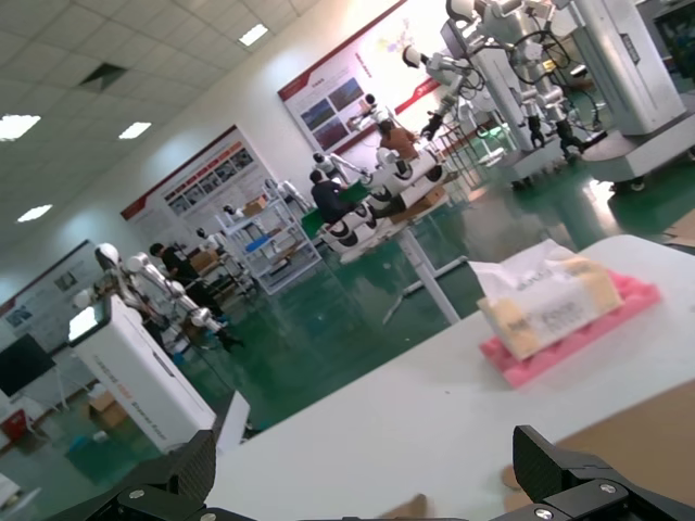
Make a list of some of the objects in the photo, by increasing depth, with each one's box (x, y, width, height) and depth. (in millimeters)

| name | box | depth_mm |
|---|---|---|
| brown cardboard | [558, 381, 137, 125] | 397 |
| pink tray | [480, 272, 181, 115] | 571 |
| white tissue pack | [470, 240, 152, 120] | 573 |
| cardboard box | [390, 186, 56, 39] | 1979 |
| cardboard box | [84, 391, 44, 39] | 5109 |
| brown cardboard | [89, 391, 26, 21] | 5123 |
| brown cardboard | [97, 403, 31, 27] | 5177 |
| wall poster board | [279, 0, 167, 153] | 6425 |
| wall poster board | [122, 126, 151, 123] | 6510 |

